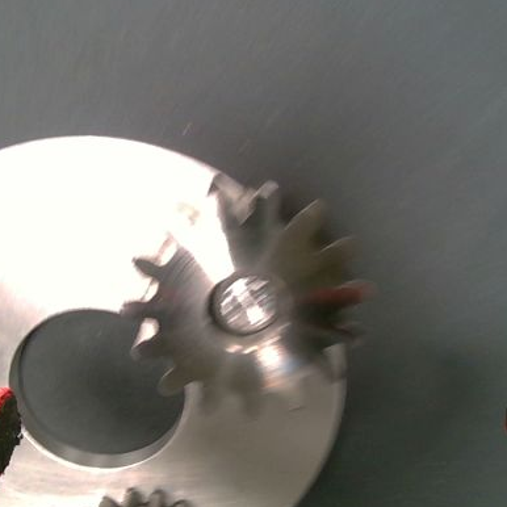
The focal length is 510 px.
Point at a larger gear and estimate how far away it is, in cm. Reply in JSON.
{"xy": [248, 302], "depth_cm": 10.2}
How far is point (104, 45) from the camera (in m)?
0.119
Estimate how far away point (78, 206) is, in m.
0.122
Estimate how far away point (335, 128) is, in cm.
12.6
